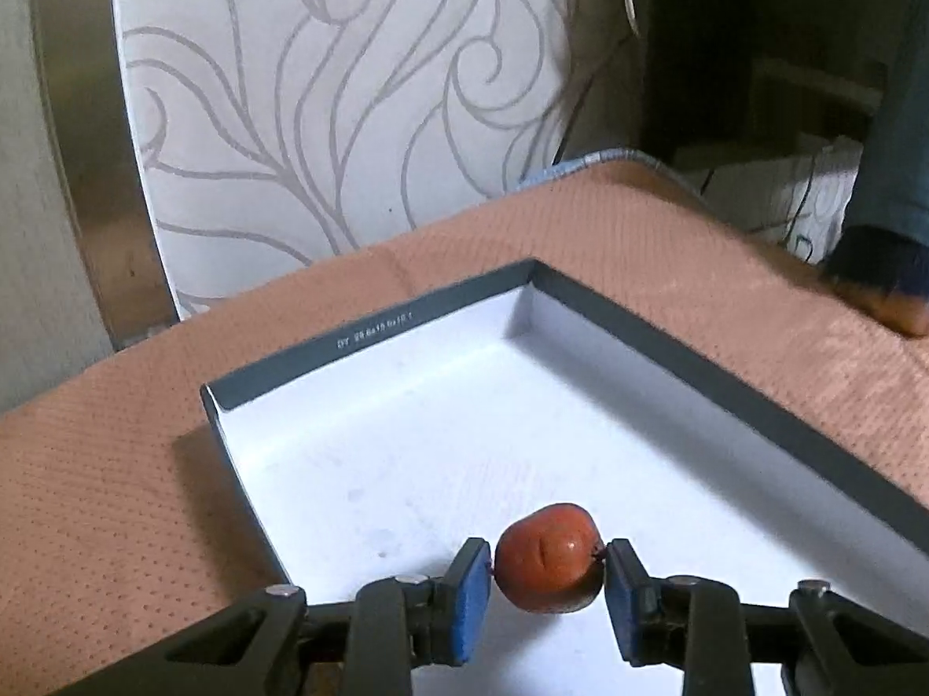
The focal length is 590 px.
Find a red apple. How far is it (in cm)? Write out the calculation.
Position in the image: (547, 562)
Edge pixels: (548, 506), (548, 612)
Apparent span = 612 - 506 = 106 px
Physical span ~ 2.8 cm
Depth = focal length * physical span / apparent span = 590 * 2.8 / 106 = 15.6 cm
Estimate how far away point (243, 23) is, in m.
0.33
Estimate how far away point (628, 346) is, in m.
0.26
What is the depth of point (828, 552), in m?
0.20
